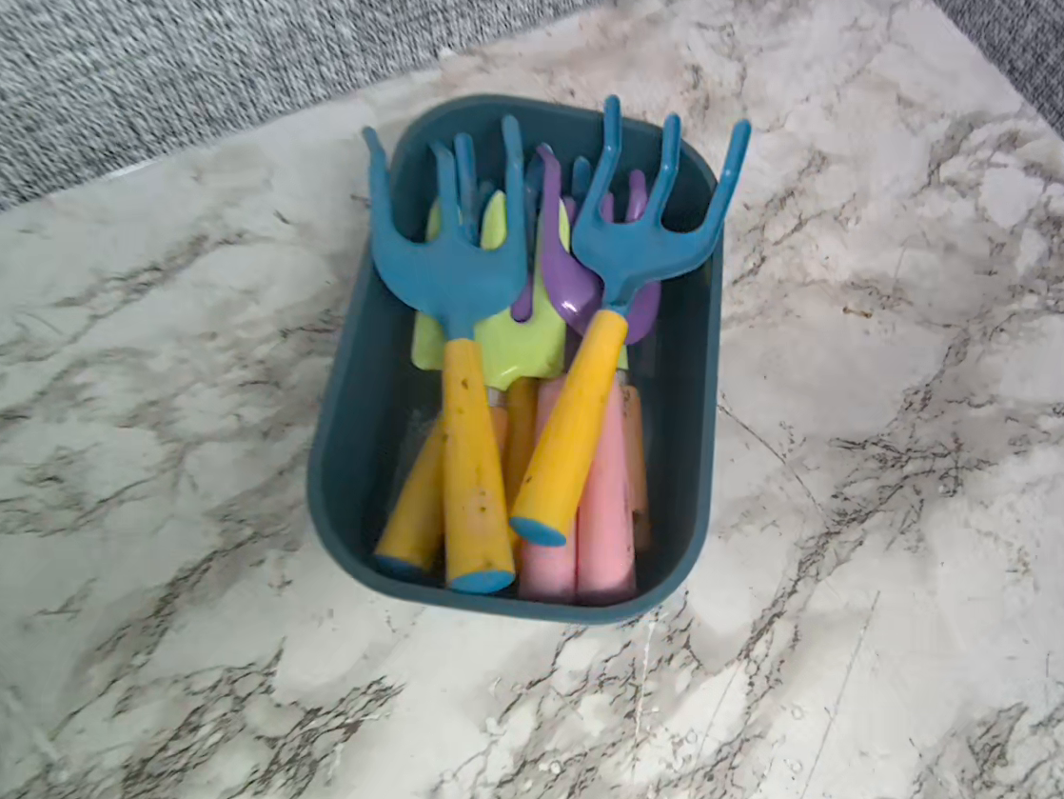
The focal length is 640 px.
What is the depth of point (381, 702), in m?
0.280
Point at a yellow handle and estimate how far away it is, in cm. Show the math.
Location: (551, 489)
Opposite edges: (535, 543), (602, 310)
Apparent size = sqrt((602 - 535)^2 + (543 - 310)^2) = 242 px
Physical size ≈ 9.6 cm
Distance = focal length * physical size / apparent size = 640 * 9.6 / 242 = 25.4 cm
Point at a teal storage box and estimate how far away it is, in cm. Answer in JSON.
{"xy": [380, 406], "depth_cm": 29.1}
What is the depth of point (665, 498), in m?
0.295
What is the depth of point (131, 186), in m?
0.349
